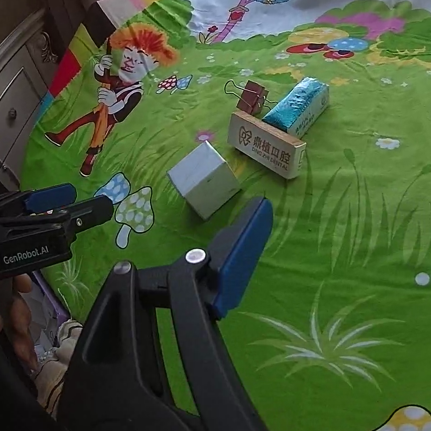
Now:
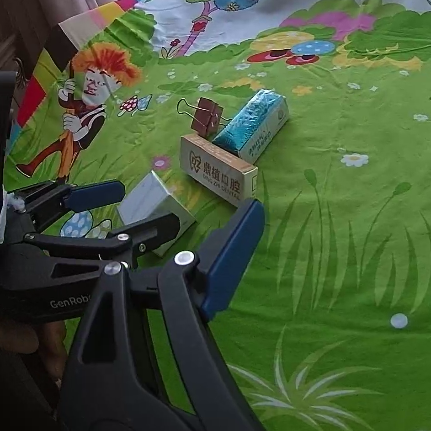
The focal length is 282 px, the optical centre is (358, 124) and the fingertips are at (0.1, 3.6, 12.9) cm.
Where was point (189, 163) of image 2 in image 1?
[238, 137]
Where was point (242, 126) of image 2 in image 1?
[290, 108]
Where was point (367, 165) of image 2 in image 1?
[398, 148]
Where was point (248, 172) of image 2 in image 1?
[298, 146]
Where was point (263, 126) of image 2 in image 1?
[309, 109]
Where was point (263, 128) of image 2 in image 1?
[309, 110]
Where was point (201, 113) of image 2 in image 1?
[248, 94]
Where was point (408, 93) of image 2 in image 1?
out of view
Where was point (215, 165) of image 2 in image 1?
[267, 139]
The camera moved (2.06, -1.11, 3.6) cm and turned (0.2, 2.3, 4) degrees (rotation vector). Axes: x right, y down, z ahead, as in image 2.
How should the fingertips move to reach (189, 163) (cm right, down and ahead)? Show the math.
In image 1: (238, 137)
Lens distortion: too large to triangulate
Depth by eye ≈ 19.7 cm
Right of the camera ≈ -13.7 cm
Down from the camera ≈ 3.2 cm
Offset = (right, down, depth) - fingertips = (-13.7, 3.2, 19.7) - (0.1, 3.6, 12.9) = (-13.8, -0.4, 6.8) cm
Would closing now pinch that exact spot? no
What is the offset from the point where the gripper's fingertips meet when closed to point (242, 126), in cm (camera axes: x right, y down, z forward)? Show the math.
In image 1: (290, 108)
Lens distortion: too large to triangulate
Depth by eye ≈ 21.2 cm
Right of the camera ≈ -9.3 cm
Down from the camera ≈ 0.2 cm
Offset = (right, down, depth) - fingertips = (-9.3, 0.2, 21.2) - (0.1, 3.6, 12.9) = (-9.4, -3.4, 8.3) cm
Would closing now pinch that exact spot? no
